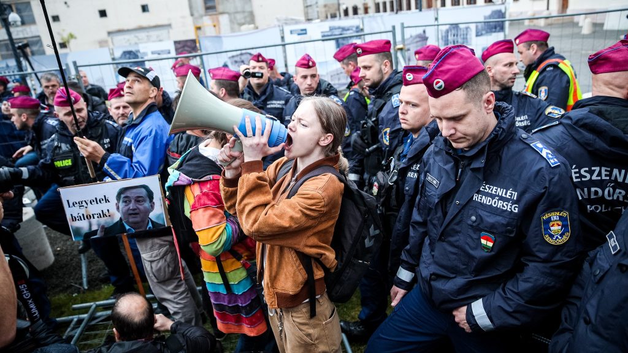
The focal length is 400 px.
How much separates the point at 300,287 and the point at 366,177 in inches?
83.9

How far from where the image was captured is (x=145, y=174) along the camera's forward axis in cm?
343

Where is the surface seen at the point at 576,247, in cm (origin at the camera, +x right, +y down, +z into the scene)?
(120, 32, 182)

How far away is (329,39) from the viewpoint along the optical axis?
617 cm

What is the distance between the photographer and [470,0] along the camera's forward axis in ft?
88.0

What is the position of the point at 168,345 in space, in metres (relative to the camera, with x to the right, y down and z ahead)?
(-0.91, 1.07, 2.50)

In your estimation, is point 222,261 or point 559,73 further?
point 559,73

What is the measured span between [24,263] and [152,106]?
1.67m

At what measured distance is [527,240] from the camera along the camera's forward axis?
6.08 ft

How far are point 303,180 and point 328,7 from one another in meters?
40.5

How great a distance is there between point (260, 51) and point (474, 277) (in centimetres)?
1093

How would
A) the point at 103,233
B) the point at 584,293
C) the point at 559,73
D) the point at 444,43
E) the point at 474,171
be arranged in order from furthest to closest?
the point at 444,43 > the point at 559,73 > the point at 103,233 > the point at 474,171 > the point at 584,293

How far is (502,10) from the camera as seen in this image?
37.2 feet

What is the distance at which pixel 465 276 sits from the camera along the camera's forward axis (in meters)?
2.02

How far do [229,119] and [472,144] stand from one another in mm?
1211

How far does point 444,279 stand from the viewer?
2107mm

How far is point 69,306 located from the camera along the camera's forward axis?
14.9 ft

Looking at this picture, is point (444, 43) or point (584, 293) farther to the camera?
point (444, 43)

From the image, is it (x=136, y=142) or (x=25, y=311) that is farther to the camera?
(x=136, y=142)

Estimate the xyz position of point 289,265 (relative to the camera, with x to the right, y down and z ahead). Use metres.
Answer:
(-0.13, 0.46, 2.04)

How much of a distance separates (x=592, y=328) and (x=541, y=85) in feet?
13.6

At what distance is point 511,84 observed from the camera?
4.25m

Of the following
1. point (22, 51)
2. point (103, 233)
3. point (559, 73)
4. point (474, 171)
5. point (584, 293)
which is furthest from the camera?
point (22, 51)
